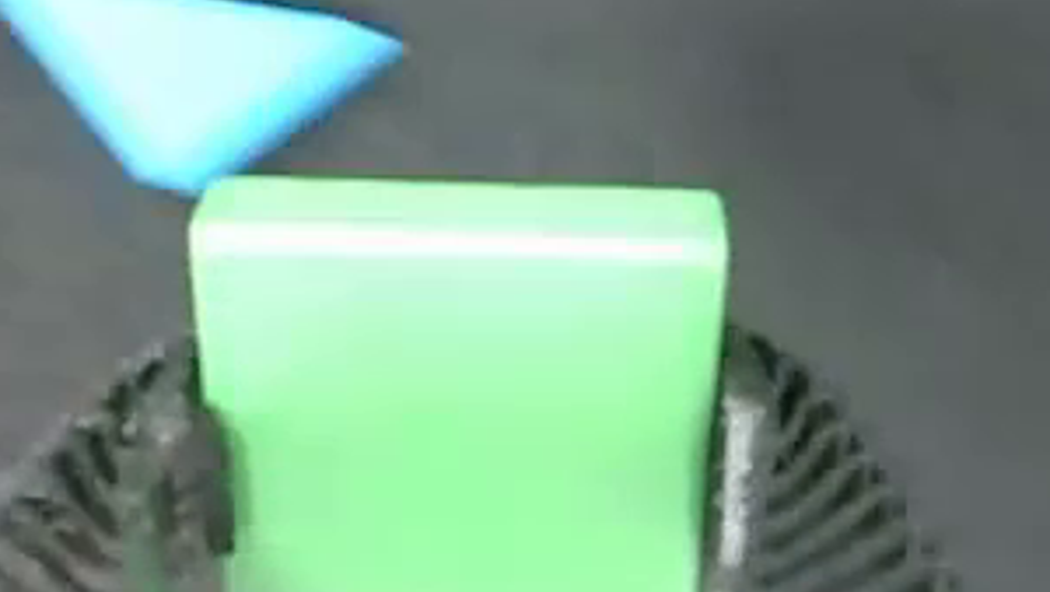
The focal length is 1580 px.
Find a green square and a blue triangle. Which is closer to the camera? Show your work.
Green square: at (456, 436), depth ≈ 12.0 cm
Blue triangle: at (183, 64), depth ≈ 20.4 cm
Depths: 12.0 < 20.4
Closer: green square
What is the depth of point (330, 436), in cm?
12.1
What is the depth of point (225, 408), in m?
0.121
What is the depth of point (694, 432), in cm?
11.9
